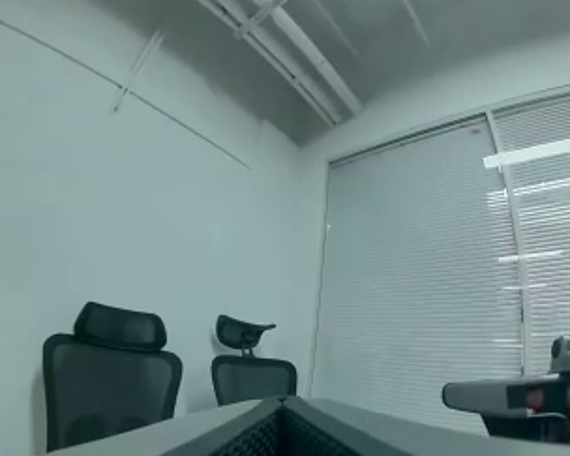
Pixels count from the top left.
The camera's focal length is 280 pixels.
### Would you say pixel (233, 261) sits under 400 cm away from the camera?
yes

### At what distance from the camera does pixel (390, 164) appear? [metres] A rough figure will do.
Approximately 1.68 m.

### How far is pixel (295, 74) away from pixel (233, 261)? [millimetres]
About 1247 mm, straight-line.

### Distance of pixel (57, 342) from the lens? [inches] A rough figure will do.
The camera is 29 in from pixel (57, 342).

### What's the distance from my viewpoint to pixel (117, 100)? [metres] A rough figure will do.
The depth is 1.21 m.

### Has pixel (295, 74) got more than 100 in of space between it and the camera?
no

